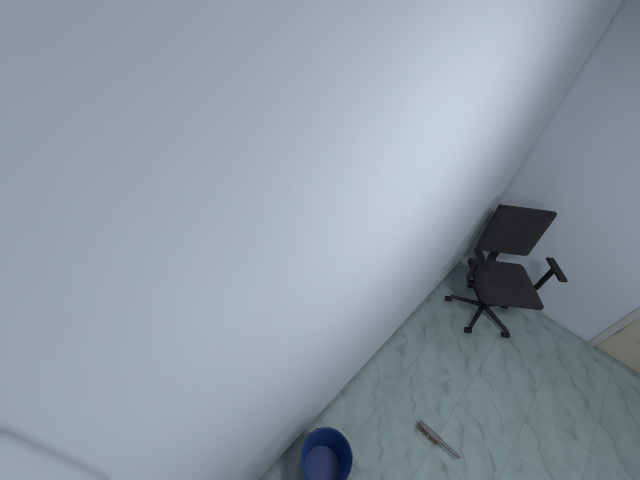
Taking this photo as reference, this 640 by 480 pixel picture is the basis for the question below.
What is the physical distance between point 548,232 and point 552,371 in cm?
108.8

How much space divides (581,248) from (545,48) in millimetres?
1885

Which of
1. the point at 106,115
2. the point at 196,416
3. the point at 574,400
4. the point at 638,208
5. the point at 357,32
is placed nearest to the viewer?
the point at 106,115

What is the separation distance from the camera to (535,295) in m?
2.346

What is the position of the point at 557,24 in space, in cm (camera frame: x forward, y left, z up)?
(104.6, -80.2, 72.8)

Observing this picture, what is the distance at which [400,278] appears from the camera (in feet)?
4.948

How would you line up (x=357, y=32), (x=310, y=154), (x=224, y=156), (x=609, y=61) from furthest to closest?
1. (x=609, y=61)
2. (x=310, y=154)
3. (x=357, y=32)
4. (x=224, y=156)

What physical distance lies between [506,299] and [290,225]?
230.6cm

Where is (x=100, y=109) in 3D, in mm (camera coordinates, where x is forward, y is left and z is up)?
(253, 179, 107)

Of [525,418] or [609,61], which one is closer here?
[609,61]

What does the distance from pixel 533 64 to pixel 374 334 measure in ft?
4.886

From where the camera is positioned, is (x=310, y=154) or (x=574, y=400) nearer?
(x=310, y=154)

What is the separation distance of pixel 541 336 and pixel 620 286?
67.9 cm

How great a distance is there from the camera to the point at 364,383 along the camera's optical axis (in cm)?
221.1

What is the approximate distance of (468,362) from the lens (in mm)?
2404

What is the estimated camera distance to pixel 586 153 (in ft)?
6.841

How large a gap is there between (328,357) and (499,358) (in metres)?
1.832

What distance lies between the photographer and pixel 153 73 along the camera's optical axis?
266mm

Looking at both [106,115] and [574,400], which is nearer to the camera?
[106,115]

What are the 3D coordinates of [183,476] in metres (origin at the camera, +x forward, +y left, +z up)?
(0.864, 0.380, -0.659)

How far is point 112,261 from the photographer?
13.29 inches

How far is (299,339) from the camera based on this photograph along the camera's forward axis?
0.929m

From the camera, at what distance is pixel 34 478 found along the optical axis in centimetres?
36.0
